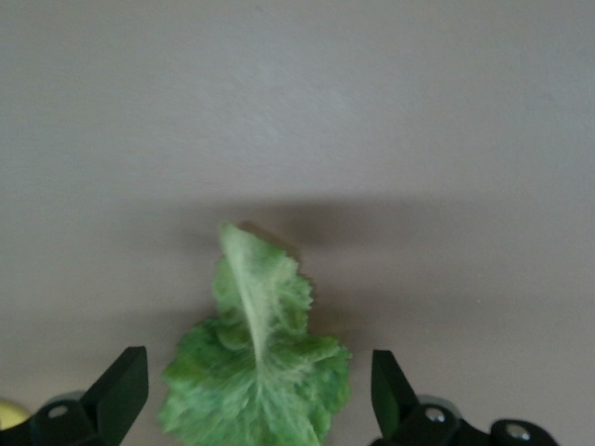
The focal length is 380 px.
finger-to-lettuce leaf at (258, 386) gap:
80 mm
